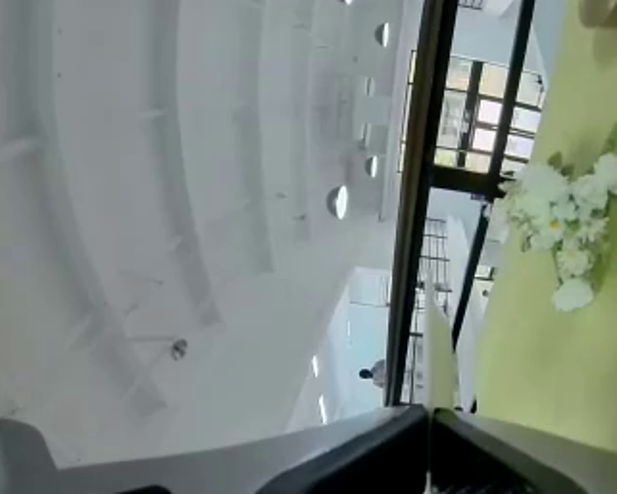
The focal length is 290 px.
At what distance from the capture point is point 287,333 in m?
4.34

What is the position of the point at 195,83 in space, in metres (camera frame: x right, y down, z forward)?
(-1.428, -1.863, 3.383)

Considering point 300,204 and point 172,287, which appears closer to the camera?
point 172,287

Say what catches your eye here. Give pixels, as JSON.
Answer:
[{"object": "plate", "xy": [433, 345]}]

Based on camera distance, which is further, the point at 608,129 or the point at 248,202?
the point at 248,202

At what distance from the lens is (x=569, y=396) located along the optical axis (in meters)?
0.21

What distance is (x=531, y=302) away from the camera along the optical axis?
367 mm

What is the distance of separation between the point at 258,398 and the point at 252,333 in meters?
1.04

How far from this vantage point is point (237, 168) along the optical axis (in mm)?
4365

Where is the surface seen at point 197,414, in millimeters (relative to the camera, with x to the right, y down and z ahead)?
(-1374, 1807, 3164)

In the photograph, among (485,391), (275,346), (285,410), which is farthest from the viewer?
(275,346)

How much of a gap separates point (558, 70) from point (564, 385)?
0.52 metres

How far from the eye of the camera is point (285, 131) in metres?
5.02

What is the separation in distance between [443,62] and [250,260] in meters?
4.60

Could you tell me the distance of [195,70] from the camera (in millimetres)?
3319

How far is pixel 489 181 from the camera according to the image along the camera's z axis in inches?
24.70

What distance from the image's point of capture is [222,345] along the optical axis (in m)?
4.05

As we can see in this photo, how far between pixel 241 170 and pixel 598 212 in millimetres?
4548
